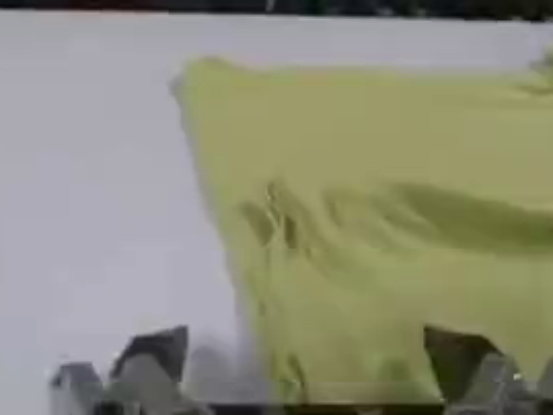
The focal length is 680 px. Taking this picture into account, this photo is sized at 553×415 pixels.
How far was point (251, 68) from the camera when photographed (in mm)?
452

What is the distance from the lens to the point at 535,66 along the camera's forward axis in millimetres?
514

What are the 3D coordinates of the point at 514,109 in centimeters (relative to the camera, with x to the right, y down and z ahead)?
(15.5, -6.4, 44.0)

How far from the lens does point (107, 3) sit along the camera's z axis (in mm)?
1113

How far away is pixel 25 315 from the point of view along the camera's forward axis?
0.787 ft

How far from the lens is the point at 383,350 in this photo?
24.2cm

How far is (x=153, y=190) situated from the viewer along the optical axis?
1.039ft

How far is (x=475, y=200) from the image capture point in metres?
0.324

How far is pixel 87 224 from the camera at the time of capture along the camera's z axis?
0.288m

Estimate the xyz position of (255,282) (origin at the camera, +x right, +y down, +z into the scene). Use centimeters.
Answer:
(-0.8, 2.9, 26.7)

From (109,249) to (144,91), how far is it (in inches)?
6.37

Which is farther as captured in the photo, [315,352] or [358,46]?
[358,46]

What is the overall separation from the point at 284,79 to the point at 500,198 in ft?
0.566

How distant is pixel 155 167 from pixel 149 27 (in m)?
0.214

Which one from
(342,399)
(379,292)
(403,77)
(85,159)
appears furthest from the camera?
(403,77)

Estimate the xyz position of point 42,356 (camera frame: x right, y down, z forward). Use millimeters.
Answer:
(-77, 49, 225)

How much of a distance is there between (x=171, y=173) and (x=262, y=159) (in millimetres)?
48

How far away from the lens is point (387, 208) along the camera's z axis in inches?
12.65

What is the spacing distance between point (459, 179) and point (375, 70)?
0.153 m

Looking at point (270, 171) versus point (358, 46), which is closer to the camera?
point (270, 171)

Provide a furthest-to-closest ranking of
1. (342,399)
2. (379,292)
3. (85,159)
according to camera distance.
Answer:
(85,159)
(379,292)
(342,399)

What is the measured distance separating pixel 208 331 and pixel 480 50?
388mm

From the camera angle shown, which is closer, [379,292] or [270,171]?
[379,292]
